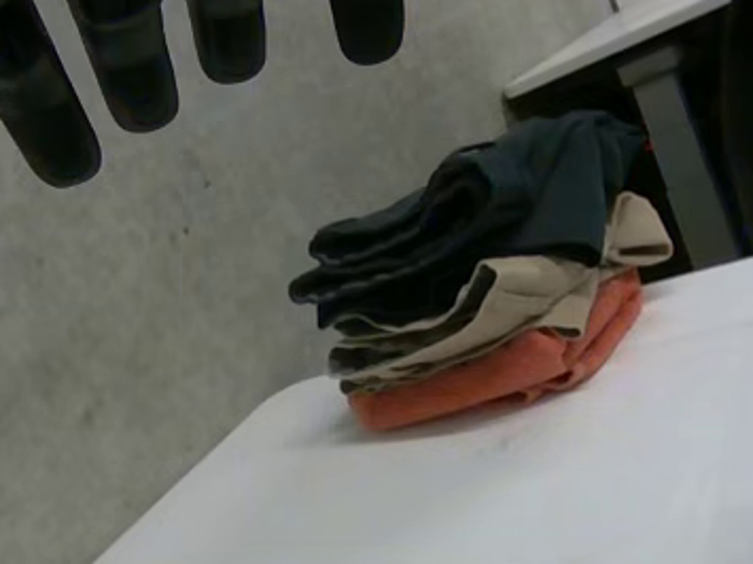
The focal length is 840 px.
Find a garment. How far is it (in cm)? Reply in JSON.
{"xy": [539, 363], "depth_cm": 57.2}
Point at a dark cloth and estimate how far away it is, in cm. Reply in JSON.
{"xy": [529, 194], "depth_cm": 55.7}
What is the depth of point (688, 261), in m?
1.719
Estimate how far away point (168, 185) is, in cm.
90.6
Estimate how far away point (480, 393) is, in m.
0.603
